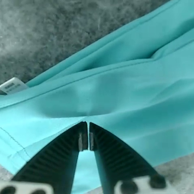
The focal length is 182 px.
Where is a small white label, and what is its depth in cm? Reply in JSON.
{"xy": [12, 85], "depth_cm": 12.6}
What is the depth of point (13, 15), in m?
0.103
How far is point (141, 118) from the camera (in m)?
0.148
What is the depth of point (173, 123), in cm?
15.4
